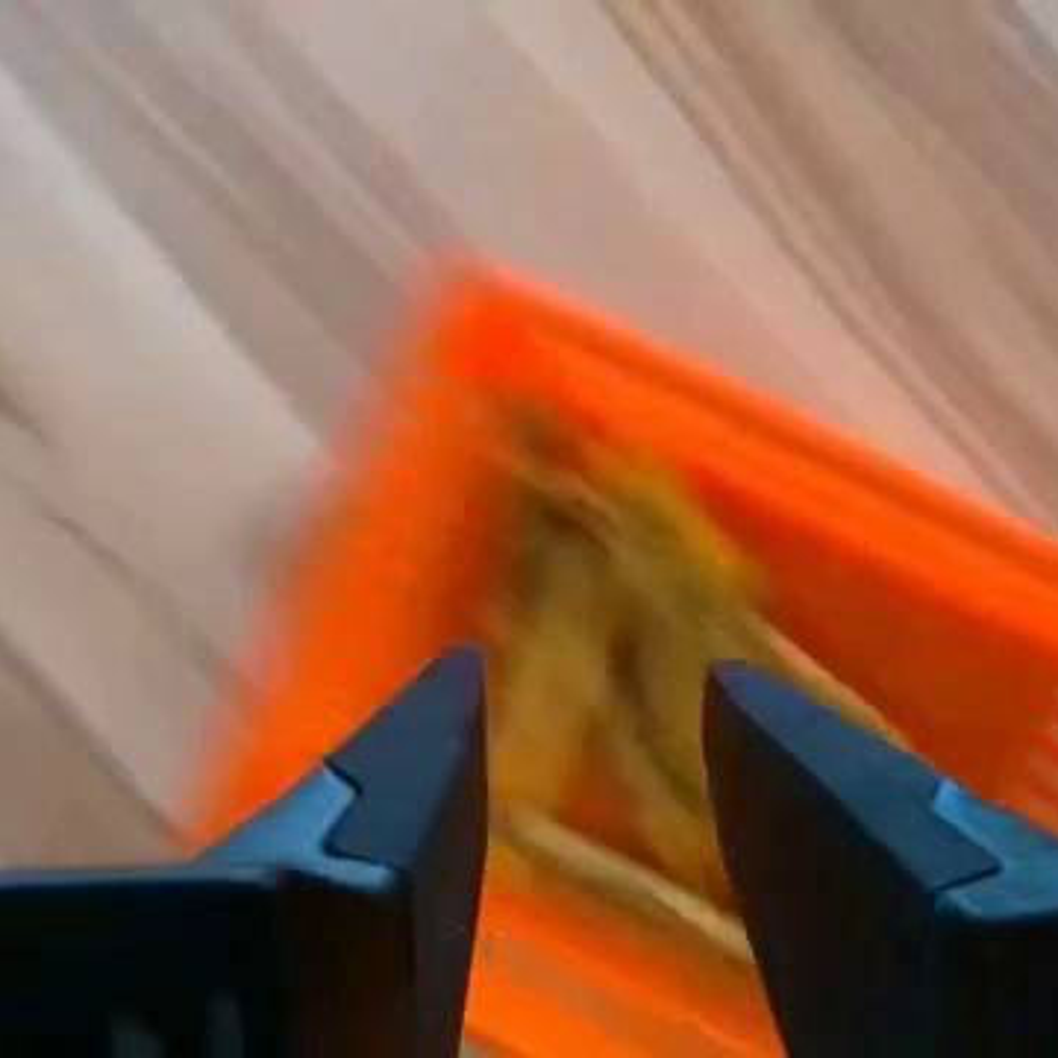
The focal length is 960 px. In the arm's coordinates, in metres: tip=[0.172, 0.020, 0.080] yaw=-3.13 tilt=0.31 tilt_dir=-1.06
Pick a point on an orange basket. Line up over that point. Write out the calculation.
Orange basket: at (598, 615)
Where the gripper would land: (645, 590)
Offset right in the picture ≈ -0.009 m
Offset up in the picture ≈ -0.006 m
Picture right, in the arm's axes = (cos(yaw), sin(yaw)) = (cos(-3.13), sin(-3.13)) = (-1.000, -0.012)
Picture up, in the arm's axes = (-sin(yaw), cos(yaw)) = (0.012, -1.000)
Move = offset right × picture right + offset up × picture up = -0.009 × (-1.000, -0.012) + (-0.006) × (0.012, -1.000) = (0.009, 0.006) m
Goal = tip + move = (0.172, 0.020) + (0.009, 0.006) = (0.181, 0.026) m
Distance to move = √(0.009² + 0.006²) = 0.011 m
Lined up to begin with (within 0.02 m)? 0.011 < 0.02, so yes
